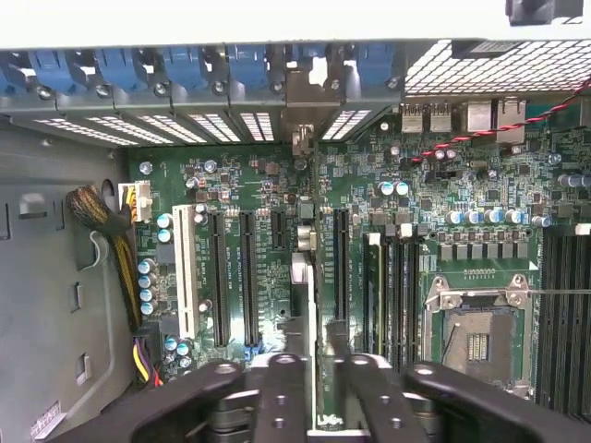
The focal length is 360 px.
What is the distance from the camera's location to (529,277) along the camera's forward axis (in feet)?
0.81

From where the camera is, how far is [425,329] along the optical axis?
0.25 m

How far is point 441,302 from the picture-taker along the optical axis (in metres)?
0.24

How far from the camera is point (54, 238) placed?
168 mm

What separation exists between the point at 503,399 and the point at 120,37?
12.7 cm

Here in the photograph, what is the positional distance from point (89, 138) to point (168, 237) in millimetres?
75

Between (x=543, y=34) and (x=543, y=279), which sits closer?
(x=543, y=34)

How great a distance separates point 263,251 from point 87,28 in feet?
0.56

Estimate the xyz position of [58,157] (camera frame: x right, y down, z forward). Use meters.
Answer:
(-0.112, -0.033, 0.171)

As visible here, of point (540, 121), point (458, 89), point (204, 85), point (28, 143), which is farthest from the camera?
point (540, 121)

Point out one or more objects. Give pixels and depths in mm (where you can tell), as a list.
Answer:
- cables (112, 222)
- motherboard (269, 185): 238 mm

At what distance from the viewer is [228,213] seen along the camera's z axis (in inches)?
9.44

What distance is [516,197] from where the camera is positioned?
0.24 meters

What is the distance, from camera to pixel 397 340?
0.25 meters

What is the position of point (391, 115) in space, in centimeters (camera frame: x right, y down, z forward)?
(6.1, -7.0, 22.9)

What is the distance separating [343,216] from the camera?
0.777 feet

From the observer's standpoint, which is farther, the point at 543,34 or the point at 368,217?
the point at 368,217
